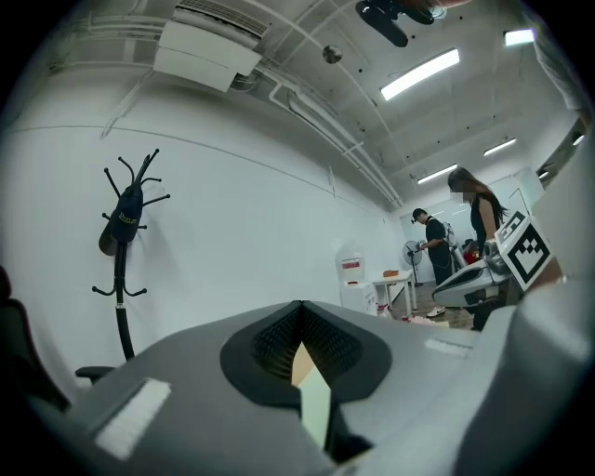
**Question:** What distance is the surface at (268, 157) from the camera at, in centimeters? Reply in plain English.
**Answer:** The surface at (268, 157) appears at a camera distance of 132.9cm.

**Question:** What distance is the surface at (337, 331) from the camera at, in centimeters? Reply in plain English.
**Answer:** The surface at (337, 331) appears at a camera distance of 6.1cm.

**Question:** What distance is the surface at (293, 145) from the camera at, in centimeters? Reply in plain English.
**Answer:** The surface at (293, 145) appears at a camera distance of 169.1cm.

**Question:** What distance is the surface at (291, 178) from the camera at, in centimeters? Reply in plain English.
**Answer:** The surface at (291, 178) appears at a camera distance of 147.1cm.

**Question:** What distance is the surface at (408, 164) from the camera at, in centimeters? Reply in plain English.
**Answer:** The surface at (408, 164) appears at a camera distance of 316.6cm.

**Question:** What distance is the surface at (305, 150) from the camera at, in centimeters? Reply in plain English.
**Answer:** The surface at (305, 150) appears at a camera distance of 184.9cm.

